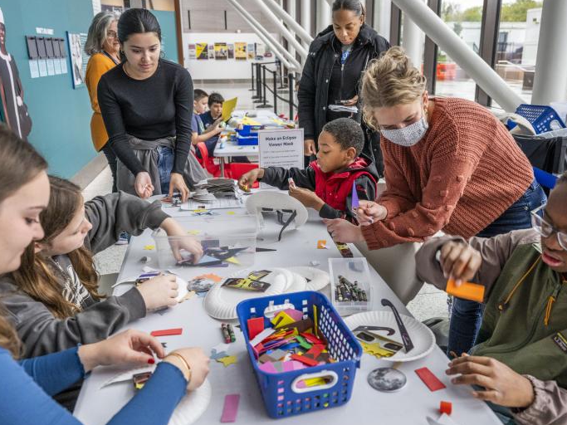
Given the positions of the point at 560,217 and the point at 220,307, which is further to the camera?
the point at 220,307

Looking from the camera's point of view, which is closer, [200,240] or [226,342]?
[226,342]

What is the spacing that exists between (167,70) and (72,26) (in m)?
3.89

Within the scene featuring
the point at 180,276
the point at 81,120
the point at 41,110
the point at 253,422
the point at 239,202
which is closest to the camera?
the point at 253,422

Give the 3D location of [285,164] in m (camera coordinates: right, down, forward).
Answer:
(0.01, -0.26, 2.74)

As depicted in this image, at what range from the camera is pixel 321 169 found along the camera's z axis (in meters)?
2.40

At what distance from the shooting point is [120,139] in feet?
8.20

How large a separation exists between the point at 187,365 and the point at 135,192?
1.71 m

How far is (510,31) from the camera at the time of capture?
3969 millimetres

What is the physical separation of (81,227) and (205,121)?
440cm

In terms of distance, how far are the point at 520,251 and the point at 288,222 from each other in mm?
878

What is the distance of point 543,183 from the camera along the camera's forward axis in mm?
2074

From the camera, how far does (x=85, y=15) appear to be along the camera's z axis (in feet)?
20.6

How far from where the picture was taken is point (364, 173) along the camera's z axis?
220cm

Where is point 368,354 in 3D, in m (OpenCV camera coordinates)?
(0.19, 0.32, 1.11)

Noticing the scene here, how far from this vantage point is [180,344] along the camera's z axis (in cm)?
118

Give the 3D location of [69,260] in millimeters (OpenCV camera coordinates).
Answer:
(-628, 140, 1484)

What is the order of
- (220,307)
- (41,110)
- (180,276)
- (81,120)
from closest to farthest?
(220,307)
(180,276)
(41,110)
(81,120)

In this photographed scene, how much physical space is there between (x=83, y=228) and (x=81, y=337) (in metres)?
0.37

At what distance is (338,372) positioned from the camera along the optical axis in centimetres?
91

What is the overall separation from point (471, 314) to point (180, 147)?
160 centimetres

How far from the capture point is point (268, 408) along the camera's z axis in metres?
0.92

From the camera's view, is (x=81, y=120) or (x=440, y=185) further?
(x=81, y=120)
